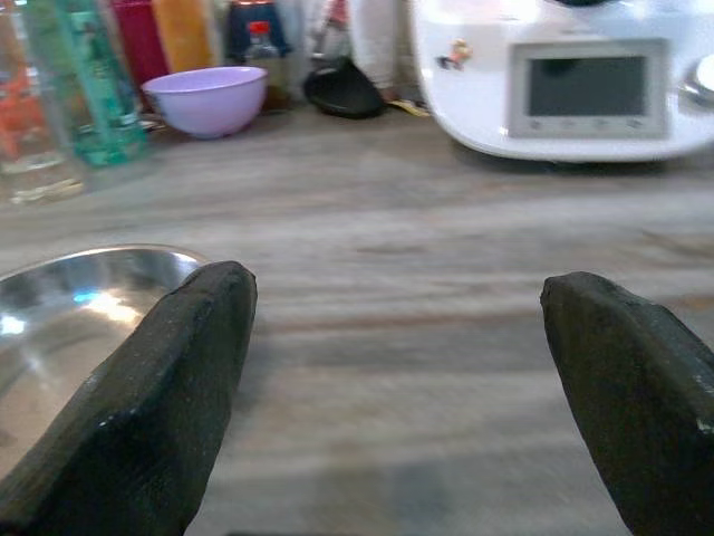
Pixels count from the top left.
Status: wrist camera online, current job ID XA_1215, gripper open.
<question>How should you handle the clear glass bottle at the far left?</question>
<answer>Grip it gently and keep it upright.</answer>
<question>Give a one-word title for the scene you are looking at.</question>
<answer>Countertop</answer>
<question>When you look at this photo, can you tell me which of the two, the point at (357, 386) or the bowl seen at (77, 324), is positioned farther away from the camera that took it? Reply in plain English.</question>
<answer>Measured from the camera, the farther of the point at (357, 386) and the bowl seen at (77, 324) is the bowl seen at (77, 324).</answer>
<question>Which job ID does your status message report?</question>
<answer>Job ID XA_1215</answer>
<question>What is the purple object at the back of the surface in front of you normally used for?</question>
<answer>It is normally used for holding or serving food.</answer>
